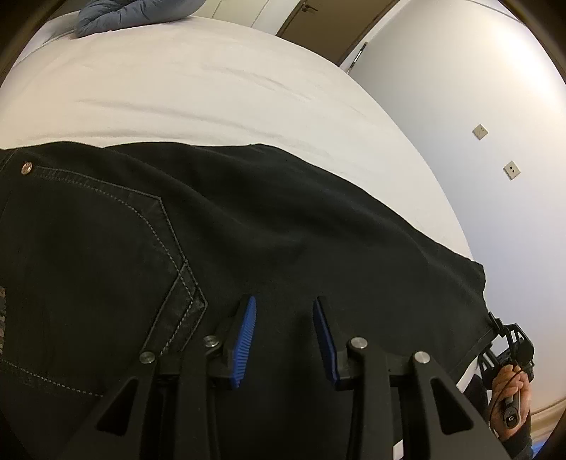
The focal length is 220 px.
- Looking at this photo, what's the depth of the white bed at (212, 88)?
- Somewhere near 237 mm.
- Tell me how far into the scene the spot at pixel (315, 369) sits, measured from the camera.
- 108 mm.
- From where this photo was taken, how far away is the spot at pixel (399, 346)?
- 142 mm.
